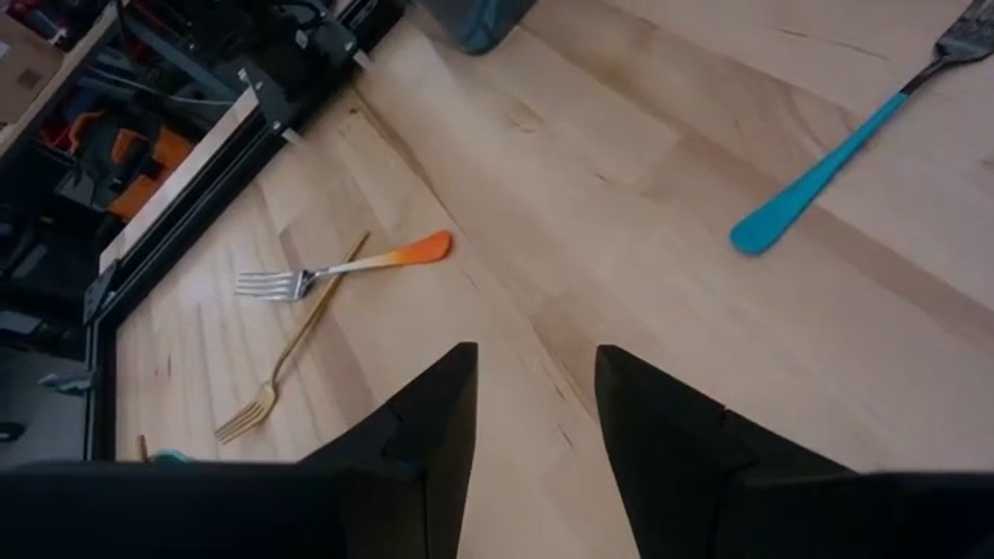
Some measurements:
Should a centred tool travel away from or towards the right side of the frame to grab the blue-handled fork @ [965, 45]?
towards
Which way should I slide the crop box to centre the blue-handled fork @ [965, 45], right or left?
right
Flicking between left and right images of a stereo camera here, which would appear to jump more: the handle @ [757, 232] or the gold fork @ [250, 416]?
the handle
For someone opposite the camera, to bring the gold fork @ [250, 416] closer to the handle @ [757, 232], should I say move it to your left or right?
left
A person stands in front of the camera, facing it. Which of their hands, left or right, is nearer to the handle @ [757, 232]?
left
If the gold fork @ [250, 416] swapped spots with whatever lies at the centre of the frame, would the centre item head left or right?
left
